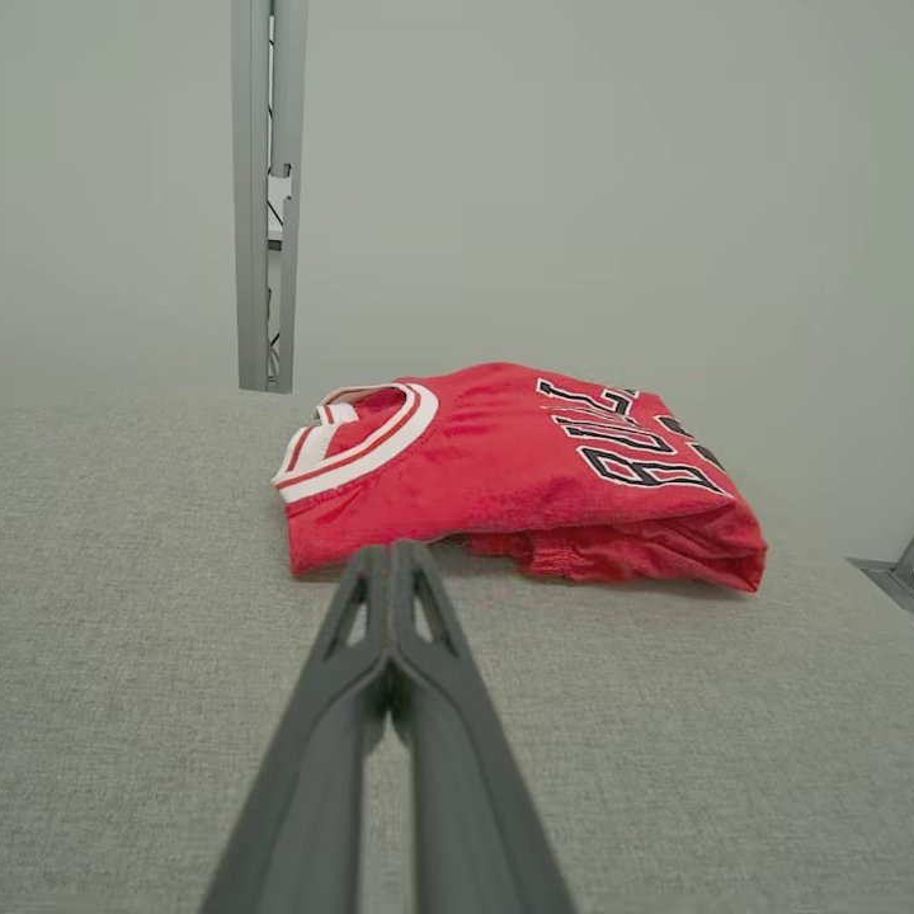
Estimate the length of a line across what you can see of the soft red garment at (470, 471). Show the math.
Actual span ≈ 22.2 cm
Edges: (282, 464), (730, 481)
Apparent span = √((730 − 282)² + (481 − 464)²) = 448 px
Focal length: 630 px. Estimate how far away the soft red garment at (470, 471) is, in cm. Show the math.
Distance = focal length × actual span / apparent span = 630 × 22.2 / 448 = 31.2 cm
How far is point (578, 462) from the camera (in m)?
0.300
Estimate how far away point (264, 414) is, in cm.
45.0
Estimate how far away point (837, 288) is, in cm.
75.8
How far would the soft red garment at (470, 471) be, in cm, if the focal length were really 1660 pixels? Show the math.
Distance = focal length × actual span / apparent span = 1660 × 22.2 / 448 = 82.3 cm
